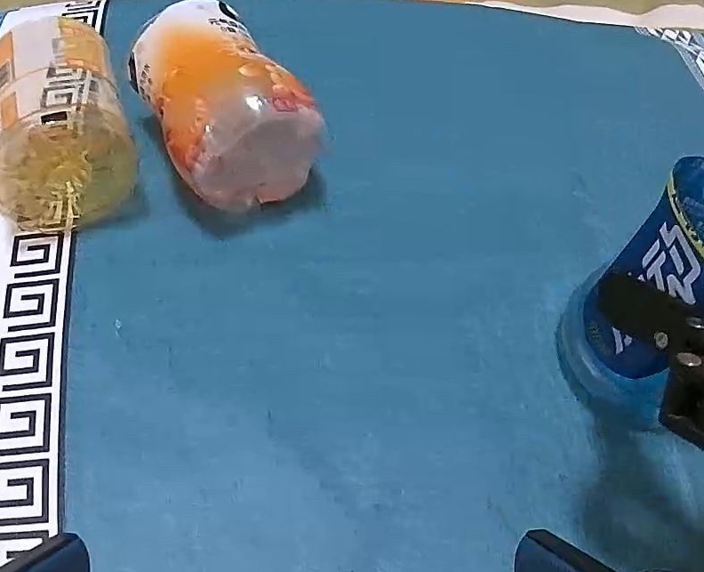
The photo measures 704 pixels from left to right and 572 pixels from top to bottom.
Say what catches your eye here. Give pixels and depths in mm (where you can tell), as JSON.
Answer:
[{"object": "orange-labelled clear bottle", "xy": [227, 117]}, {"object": "teal felt mat", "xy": [316, 349], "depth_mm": 240}, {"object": "clear yellowish bottle", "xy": [58, 126]}]

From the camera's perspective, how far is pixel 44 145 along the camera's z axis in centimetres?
22.0

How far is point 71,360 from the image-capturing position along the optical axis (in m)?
0.222

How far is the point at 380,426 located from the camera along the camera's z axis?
22.6 cm

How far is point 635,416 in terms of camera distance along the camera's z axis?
232 mm

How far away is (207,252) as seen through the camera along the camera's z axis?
258 millimetres

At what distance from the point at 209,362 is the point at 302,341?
3.5 cm

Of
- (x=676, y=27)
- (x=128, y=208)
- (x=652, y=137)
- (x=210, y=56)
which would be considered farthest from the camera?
(x=676, y=27)

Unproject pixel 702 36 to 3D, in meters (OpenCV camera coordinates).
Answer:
(0.294, -0.219, 0.476)

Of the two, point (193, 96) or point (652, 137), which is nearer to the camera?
point (193, 96)

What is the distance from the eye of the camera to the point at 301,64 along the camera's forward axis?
0.338 meters

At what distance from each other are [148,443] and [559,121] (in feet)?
0.881

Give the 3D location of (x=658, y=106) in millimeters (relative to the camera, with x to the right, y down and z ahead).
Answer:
(193, -119, 378)

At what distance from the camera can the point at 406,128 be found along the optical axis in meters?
0.319

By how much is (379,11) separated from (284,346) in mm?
243

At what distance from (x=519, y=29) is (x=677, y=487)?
0.295m

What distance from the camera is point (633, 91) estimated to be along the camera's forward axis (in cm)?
38.2

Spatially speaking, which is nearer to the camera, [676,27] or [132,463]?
[132,463]
